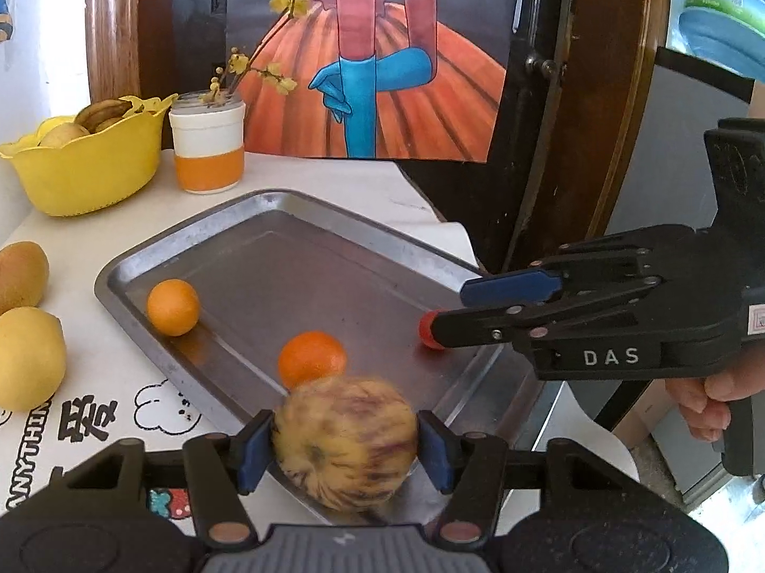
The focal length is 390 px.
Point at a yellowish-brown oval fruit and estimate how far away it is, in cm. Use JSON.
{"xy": [343, 437], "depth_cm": 11.3}
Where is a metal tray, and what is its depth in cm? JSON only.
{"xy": [278, 265], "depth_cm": 28.0}
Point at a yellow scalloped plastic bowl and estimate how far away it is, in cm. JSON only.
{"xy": [87, 175], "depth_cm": 29.3}
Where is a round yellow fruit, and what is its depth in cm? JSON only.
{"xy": [19, 361], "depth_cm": 14.7}
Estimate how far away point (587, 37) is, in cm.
53.6
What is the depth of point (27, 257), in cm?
21.0
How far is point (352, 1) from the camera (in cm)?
53.4
